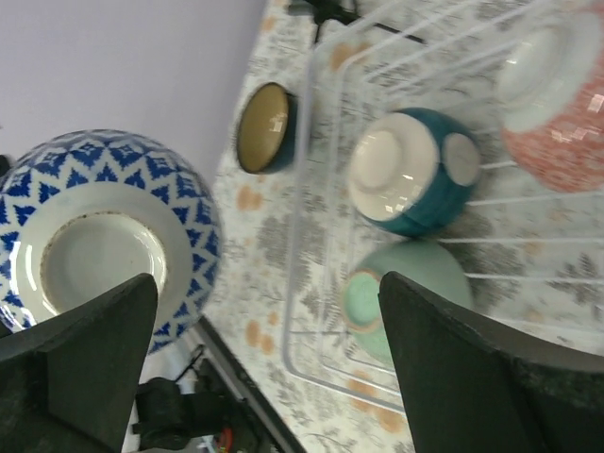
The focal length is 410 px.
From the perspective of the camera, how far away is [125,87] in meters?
0.669

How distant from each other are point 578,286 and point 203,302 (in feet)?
0.887

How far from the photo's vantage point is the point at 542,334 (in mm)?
318

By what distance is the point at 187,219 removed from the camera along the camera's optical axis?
0.581 feet

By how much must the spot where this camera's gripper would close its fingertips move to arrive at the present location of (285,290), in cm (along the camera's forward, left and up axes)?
(40.9, 1.1, -6.7)

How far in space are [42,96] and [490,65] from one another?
0.617 meters

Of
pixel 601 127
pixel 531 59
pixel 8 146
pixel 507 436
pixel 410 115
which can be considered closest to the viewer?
pixel 507 436

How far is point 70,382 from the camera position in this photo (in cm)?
8.1

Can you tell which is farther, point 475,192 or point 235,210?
point 235,210

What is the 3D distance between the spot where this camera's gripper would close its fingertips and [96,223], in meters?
0.071

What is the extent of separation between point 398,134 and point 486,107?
0.335ft

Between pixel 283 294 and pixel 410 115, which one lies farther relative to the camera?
pixel 283 294

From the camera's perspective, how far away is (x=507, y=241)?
1.127 feet

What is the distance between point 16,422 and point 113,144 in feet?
0.421

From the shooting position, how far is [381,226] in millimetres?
364

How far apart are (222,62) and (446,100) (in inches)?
19.06

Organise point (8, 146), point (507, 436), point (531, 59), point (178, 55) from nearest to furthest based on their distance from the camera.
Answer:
point (507, 436)
point (531, 59)
point (8, 146)
point (178, 55)

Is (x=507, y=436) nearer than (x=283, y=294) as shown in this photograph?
Yes

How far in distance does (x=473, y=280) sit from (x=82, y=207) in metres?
0.319

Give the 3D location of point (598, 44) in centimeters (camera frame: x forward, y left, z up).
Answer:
(21.8, -14.9, 9.2)

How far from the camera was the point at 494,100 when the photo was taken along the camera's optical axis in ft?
1.226

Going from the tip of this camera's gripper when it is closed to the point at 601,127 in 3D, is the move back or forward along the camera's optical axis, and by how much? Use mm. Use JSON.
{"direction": "forward", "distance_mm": 71}

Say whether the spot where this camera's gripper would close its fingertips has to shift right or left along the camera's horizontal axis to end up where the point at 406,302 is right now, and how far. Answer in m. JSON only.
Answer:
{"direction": "right", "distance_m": 0.043}

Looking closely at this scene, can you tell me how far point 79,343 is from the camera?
0.085 metres

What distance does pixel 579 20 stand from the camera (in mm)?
230

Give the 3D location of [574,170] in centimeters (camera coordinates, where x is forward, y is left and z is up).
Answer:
(24.0, -15.2, 3.1)

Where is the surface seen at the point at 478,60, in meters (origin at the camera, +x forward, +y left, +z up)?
(0.391, -0.162, 0.153)
